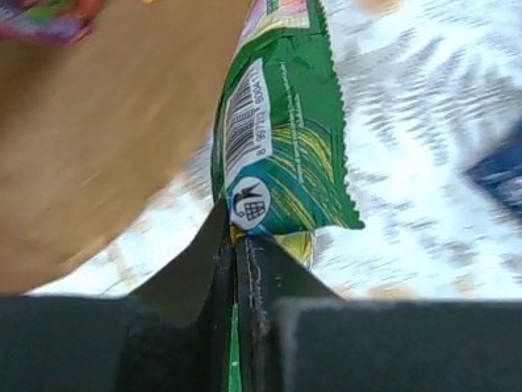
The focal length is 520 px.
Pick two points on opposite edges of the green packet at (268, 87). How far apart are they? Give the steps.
True span ≈ 3.1 cm
Edges: (222, 95), (336, 76)
Apparent span = √((336 - 222)² + (95 - 76)²) = 116 px
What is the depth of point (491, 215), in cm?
35.9
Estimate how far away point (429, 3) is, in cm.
39.2
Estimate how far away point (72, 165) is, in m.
0.383
